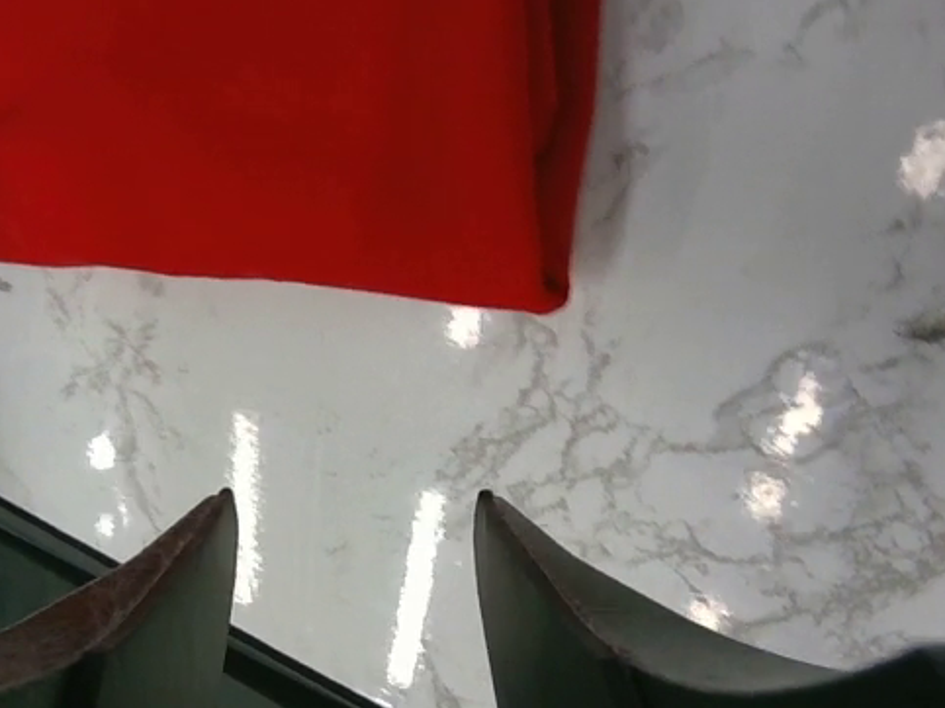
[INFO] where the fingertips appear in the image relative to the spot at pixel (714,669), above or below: above
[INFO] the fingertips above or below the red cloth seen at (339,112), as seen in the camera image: below
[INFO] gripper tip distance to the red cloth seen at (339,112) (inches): 4
